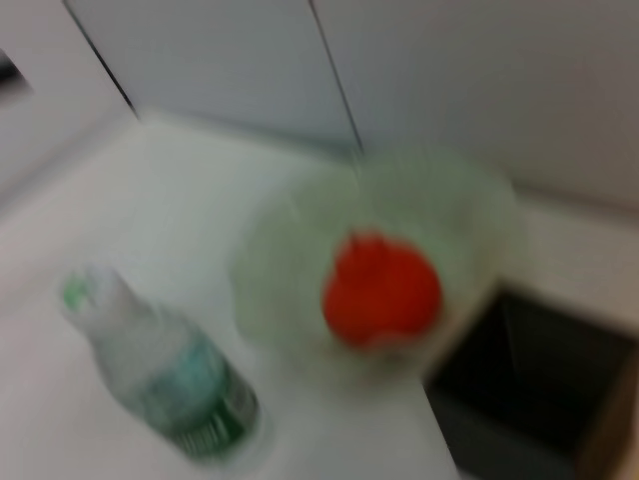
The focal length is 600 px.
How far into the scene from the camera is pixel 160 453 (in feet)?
1.439

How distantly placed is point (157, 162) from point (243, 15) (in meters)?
0.260

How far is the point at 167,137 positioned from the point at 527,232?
0.506 meters

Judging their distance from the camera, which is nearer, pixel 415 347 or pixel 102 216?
pixel 415 347

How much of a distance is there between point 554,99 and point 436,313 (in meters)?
0.173

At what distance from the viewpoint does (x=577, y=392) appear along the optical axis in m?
0.337

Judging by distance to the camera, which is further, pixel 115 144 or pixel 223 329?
pixel 115 144

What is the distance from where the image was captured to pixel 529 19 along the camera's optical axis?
398 mm

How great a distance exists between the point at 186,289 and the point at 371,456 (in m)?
0.259

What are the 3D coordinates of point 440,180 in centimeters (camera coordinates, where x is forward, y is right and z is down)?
(49.4, 9.4, -5.0)

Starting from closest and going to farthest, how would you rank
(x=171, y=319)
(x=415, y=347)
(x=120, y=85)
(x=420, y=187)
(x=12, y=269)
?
(x=171, y=319) → (x=415, y=347) → (x=420, y=187) → (x=12, y=269) → (x=120, y=85)

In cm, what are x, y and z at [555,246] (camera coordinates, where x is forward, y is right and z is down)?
(46.3, 17.4, 0.4)

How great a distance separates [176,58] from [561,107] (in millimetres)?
447

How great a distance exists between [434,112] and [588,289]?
0.621ft

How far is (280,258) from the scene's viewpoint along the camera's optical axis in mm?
512

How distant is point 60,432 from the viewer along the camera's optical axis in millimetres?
485

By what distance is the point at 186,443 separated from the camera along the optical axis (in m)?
0.361

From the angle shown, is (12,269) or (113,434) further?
(12,269)

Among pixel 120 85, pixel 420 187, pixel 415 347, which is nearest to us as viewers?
pixel 415 347

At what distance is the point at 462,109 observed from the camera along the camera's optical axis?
0.490 meters

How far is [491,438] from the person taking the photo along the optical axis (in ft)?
0.868

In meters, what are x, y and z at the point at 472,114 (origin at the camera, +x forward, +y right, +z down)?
(0.487, 0.118, -0.102)

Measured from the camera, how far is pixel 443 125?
515 millimetres
